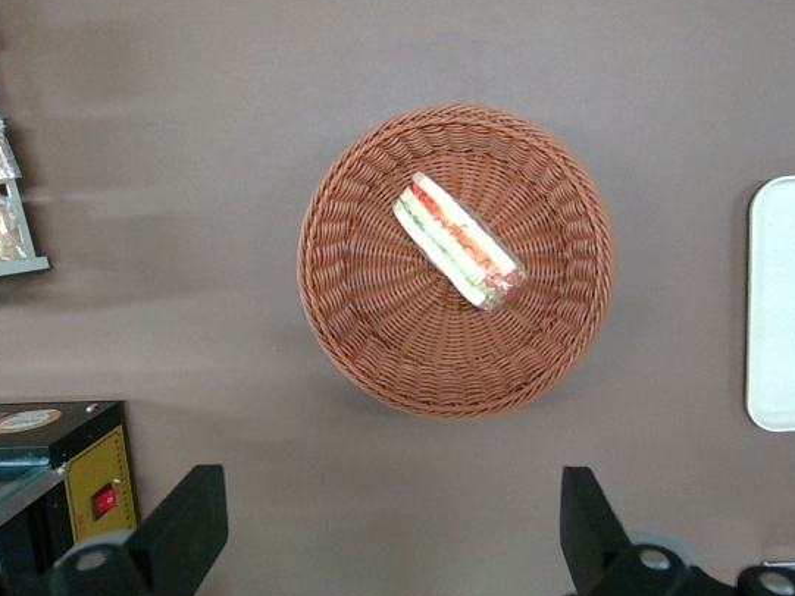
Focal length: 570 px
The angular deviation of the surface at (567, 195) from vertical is 26°.
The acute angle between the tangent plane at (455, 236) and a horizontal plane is 43°.
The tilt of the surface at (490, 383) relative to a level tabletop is 57°.
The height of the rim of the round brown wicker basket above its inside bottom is 46 mm.
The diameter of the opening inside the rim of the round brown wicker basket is 272 mm.
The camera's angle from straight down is 11°.
